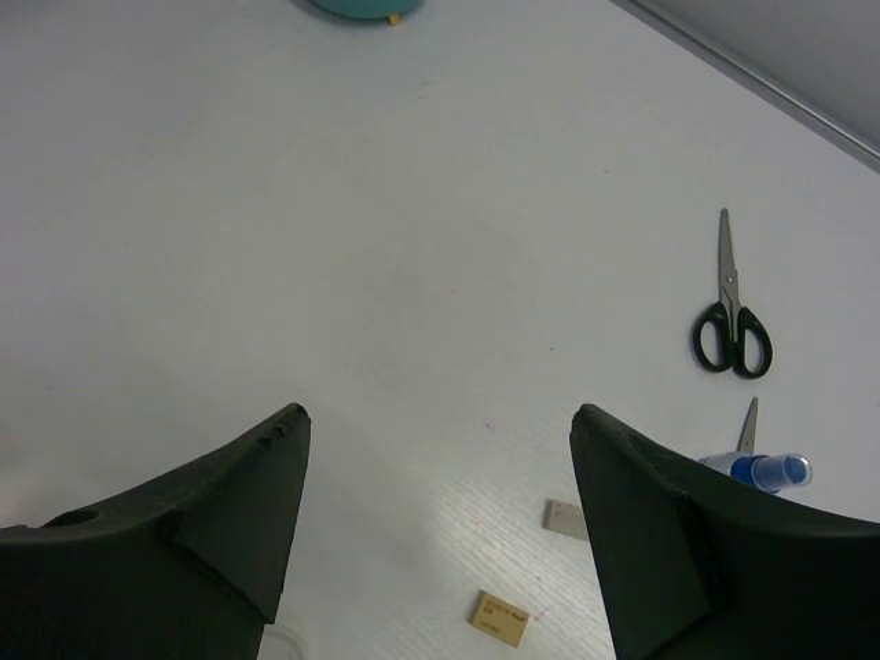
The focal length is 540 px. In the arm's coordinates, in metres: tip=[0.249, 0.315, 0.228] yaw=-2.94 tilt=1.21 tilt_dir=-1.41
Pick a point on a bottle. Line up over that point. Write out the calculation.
Bottle: pixel (767, 473)
Going straight down, the gripper lands at: (413, 492)
Error right in the image ≈ 0.185 m
Error up in the image ≈ -0.001 m
Image right, in the arm's axes = (cos(yaw), sin(yaw)) = (cos(-2.94), sin(-2.94)) = (-0.980, -0.200)
Image up, in the arm's axes = (-sin(yaw), cos(yaw)) = (0.200, -0.980)
Move = error right × image right + error up × image up = 0.185 × (-0.980, -0.200) + (-0.001) × (0.200, -0.980) = (-0.181, -0.036) m
Target = tip + move = (0.249, 0.315) + (-0.181, -0.036) = (0.068, 0.279) m
Length of the move = √((-0.181)² + (-0.036)²) = 0.185 m
Lined up before moving (within 0.02 m)? 0.185 ≥ 0.02, so no
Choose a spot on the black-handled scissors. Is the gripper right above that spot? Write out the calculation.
Black-handled scissors: pixel (732, 319)
Going straight down, the gripper lands at: (413, 492)
Error right in the image ≈ 0.257 m
Error up in the image ≈ 0.133 m
Image right, in the arm's axes = (cos(yaw), sin(yaw)) = (cos(-2.94), sin(-2.94)) = (-0.980, -0.200)
Image up, in the arm's axes = (-sin(yaw), cos(yaw)) = (0.200, -0.980)
Move = error right × image right + error up × image up = 0.257 × (-0.980, -0.200) + 0.133 × (0.200, -0.980) = (-0.225, -0.182) m
Target = tip + move = (0.249, 0.315) + (-0.225, -0.182) = (0.024, 0.133) m
Length of the move = √((-0.225)² + (-0.182)²) = 0.289 m
Lined up (within 0.02 m)? 0.289 ≥ 0.02, so no
